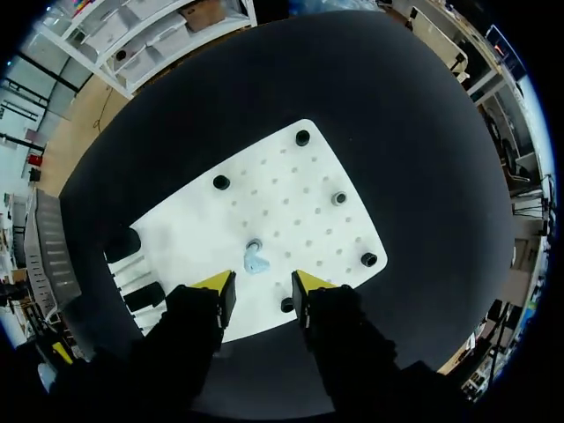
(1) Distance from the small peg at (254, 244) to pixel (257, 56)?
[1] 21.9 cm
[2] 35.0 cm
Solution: 1
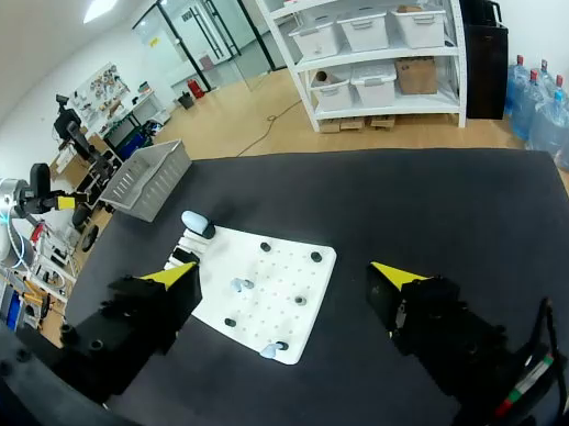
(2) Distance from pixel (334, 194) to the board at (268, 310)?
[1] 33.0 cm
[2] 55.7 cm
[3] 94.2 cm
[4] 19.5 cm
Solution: 4
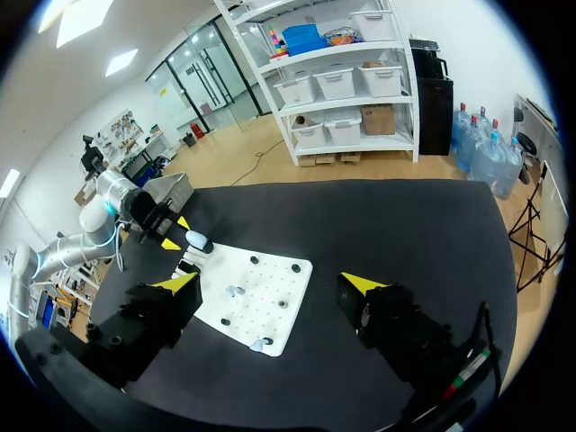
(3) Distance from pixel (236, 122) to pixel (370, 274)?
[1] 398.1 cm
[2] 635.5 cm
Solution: 1
